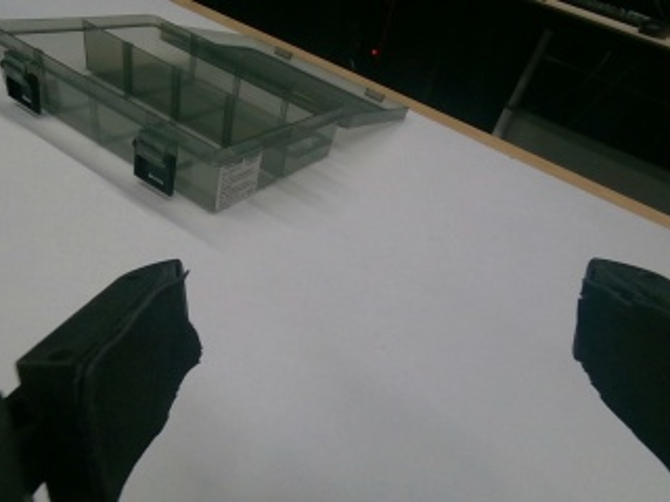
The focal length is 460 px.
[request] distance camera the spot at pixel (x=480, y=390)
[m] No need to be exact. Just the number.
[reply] 0.21
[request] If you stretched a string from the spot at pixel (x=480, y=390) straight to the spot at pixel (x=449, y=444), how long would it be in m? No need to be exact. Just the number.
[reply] 0.04
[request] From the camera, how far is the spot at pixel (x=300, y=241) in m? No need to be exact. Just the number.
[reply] 0.26
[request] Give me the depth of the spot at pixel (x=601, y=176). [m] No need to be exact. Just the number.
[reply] 1.58
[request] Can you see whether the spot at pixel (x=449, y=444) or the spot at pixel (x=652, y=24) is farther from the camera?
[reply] spot at pixel (x=652, y=24)
